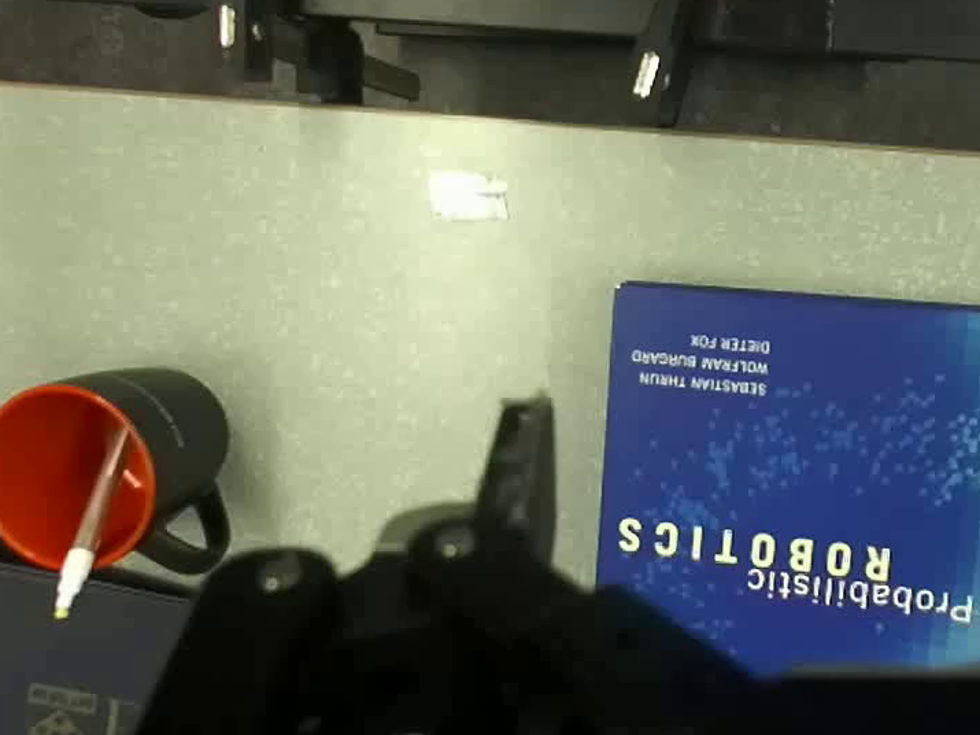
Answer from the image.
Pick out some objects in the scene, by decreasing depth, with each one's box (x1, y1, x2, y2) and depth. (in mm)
- white tape piece: [429, 171, 509, 221]; 508 mm
- white marker: [53, 426, 129, 620]; 456 mm

